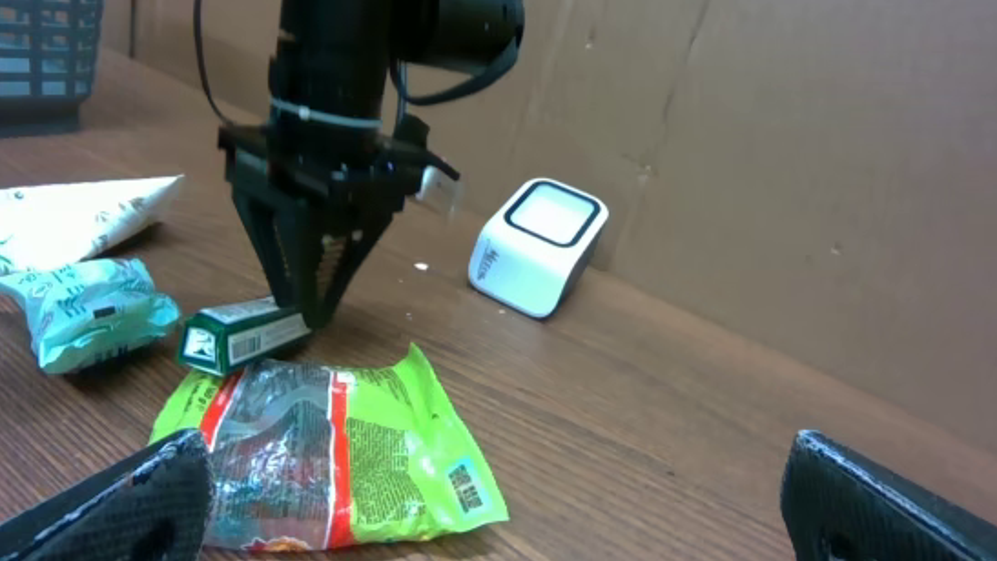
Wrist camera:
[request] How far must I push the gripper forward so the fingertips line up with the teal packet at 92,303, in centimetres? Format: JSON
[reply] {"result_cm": 20.2}
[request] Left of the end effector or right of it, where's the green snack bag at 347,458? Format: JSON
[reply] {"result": "left"}
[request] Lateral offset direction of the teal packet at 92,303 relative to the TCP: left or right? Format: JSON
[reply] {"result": "left"}
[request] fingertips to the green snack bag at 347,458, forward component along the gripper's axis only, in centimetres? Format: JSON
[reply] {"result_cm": 14.9}
